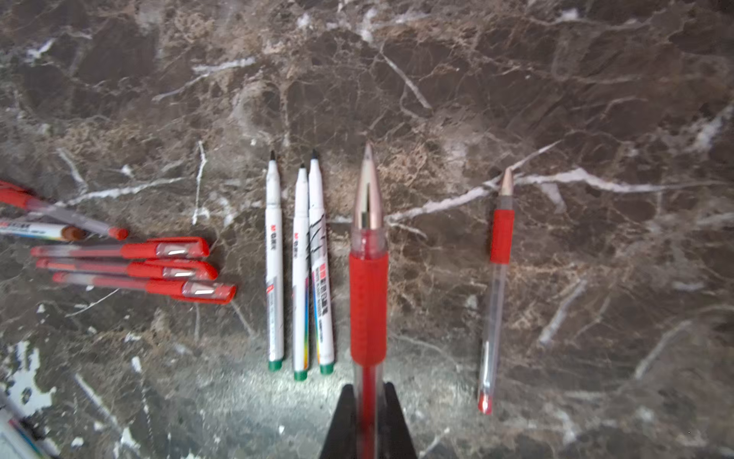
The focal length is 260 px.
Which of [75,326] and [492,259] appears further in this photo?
[75,326]

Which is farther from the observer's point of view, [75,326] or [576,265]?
[75,326]

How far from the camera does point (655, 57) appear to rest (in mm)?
142

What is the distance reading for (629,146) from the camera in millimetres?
145

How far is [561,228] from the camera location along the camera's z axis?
151mm

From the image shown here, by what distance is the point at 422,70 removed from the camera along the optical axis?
160 millimetres

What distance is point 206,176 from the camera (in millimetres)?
183

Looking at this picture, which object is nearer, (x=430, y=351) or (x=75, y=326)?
(x=430, y=351)

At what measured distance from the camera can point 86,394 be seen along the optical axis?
20.3 centimetres

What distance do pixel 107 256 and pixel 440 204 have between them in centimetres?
24.3

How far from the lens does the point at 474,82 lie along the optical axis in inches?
6.13

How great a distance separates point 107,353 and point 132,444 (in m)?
0.069

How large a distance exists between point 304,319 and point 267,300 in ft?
0.091

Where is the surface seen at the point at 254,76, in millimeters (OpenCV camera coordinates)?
(-75, -98, 176)

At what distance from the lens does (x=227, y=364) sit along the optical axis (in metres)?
0.185

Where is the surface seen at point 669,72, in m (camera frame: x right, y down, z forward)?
(0.168, -0.081, 0.141)

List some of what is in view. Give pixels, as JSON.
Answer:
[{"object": "uncapped red pen", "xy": [367, 259]}]
